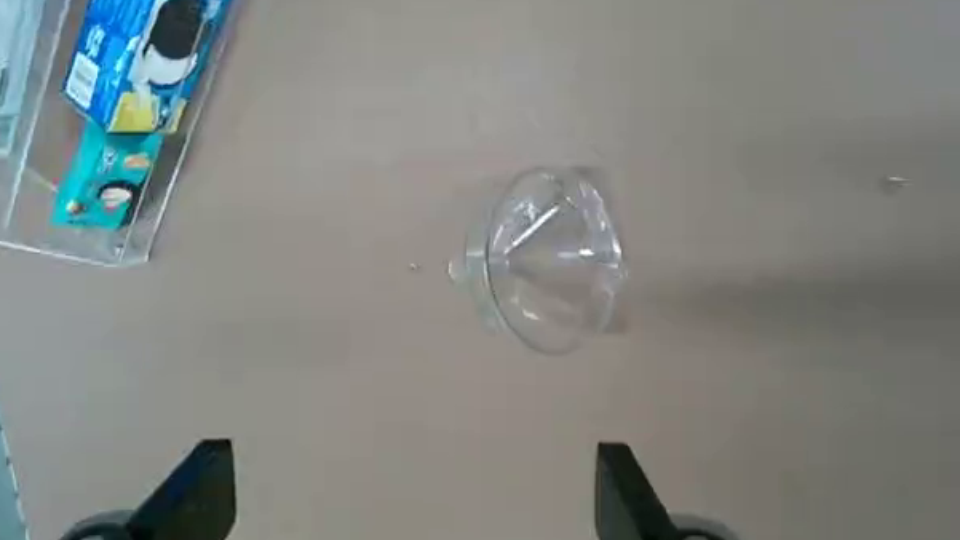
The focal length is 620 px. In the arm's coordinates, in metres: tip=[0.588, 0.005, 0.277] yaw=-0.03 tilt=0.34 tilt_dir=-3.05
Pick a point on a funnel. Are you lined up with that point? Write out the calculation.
Funnel: pixel (542, 272)
Going straight down, the gripper lands at: (584, 259)
Error right in the image ~ -0.029 m
Error up in the image ~ -0.011 m
Image right, in the arm's axes = (cos(yaw), sin(yaw)) = (cos(-0.03), sin(-0.03)) = (1.000, -0.030)
Image up, in the arm's axes = (-sin(yaw), cos(yaw)) = (0.030, 1.000)
Move = error right * image right + error up * image up = -0.029 * (1.000, -0.030) + (-0.011) * (0.030, 1.000) = (-0.029, -0.010) m
Target = tip + move = (0.588, 0.005) + (-0.029, -0.010) = (0.559, -0.005) m
Distance to move = sqrt((-0.029)**2 + (-0.010)**2) = 0.031 m
Lined up (within 0.02 m)? 0.031 >= 0.02, so no
